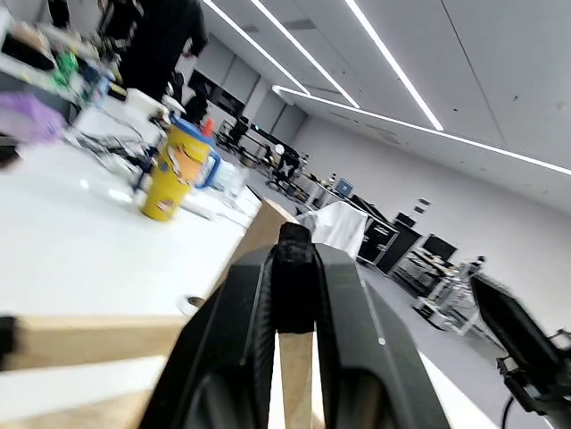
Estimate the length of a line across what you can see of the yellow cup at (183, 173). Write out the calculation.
True span ≈ 20.6 cm
Opposite edges: (166, 220), (199, 132)
Span in the image = √((199 − 166)² + (220 − 132)²) = 94 px
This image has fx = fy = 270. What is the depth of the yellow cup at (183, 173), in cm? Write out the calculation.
Depth = focal length × true span ÷ span in the image = 270 × 20.6 ÷ 94 = 59.2 cm
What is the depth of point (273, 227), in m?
0.187
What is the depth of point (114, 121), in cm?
105.8
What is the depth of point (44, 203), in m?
0.431
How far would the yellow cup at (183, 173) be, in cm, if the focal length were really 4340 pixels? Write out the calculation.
Depth = focal length × true span ÷ span in the image = 4340 × 20.6 ÷ 94 = 951.1 cm
